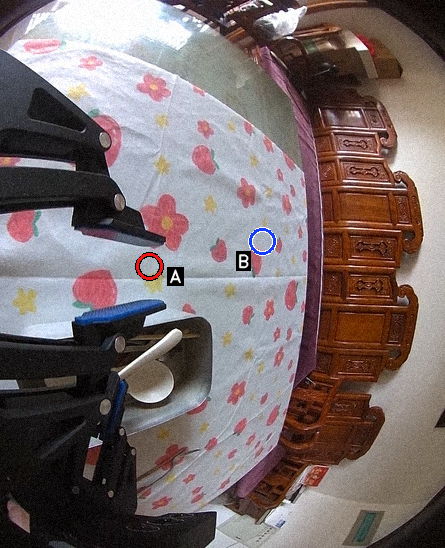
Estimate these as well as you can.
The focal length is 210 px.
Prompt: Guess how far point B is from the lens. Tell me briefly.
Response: 40.2 cm, roughly.

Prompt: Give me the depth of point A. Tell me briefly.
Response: Estimated at 23.7 cm.

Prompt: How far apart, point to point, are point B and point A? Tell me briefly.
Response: Just about 24.3 cm.

